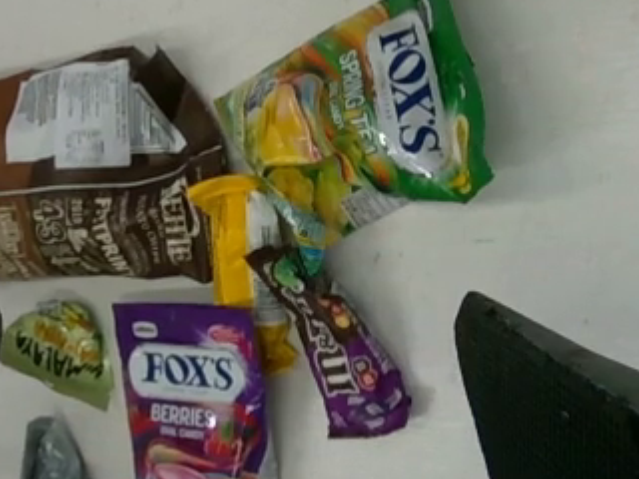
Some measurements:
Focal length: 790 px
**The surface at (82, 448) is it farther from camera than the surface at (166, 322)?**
yes

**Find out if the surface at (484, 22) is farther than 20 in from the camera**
no

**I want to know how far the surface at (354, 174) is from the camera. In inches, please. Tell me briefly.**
Roughly 16.7 in.

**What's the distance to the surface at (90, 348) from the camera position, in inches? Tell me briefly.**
Approximately 22.0 in.

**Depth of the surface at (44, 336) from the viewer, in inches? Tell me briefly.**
The camera is 21.7 in from the surface at (44, 336).

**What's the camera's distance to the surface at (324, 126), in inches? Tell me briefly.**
The surface at (324, 126) sits about 16.0 in away.

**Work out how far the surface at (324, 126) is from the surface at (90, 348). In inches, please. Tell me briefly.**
The distance is about 10.4 in.

